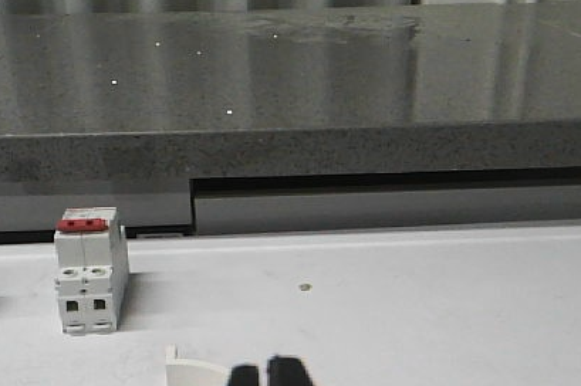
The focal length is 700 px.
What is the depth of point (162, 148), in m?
0.54
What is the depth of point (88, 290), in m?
0.45
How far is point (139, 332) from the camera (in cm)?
46.8
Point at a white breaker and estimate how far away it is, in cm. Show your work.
Position in the image: (91, 247)
Endpoints: (90, 209), (94, 331)
Span in the image = √((94 − 90)² + (331 − 209)²) = 122 px
Actual span ≈ 8.2 cm
Distance = focal length × actual span / span in the image = 700 × 8.2 / 122 = 47.0 cm
